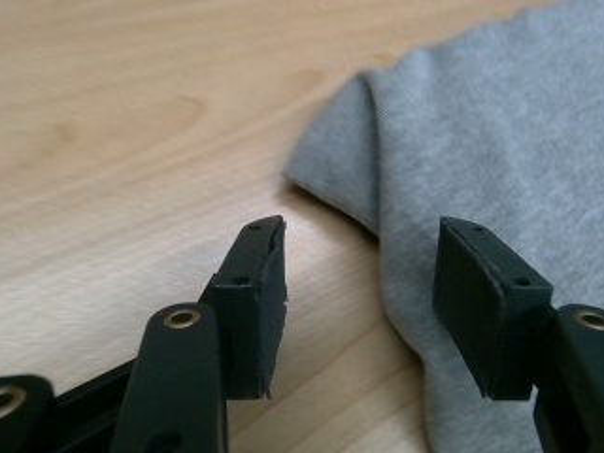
Q: Judging by depth only, is the surface at (461, 68) nearer to the viewer than the surface at (561, 267)? Format: JSON
A: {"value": false}
Q: Is distance camera to the surface at (335, 289) smaller than 2.7 in? Format: JSON
A: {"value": false}
Q: Distance between the surface at (335, 289) and the surface at (353, 117) please
Measure in inches. Format: JSON
A: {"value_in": 2.0}
Q: Is the surface at (508, 68) further away from the camera than the surface at (51, 327)? Format: JSON
A: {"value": true}
Q: Depth reading at the surface at (412, 416) (inches)? Format: JSON
A: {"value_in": 4.4}
Q: What is the true 3D distance from the surface at (412, 416) to the surface at (508, 68) (inches)? Format: JSON
A: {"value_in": 5.0}
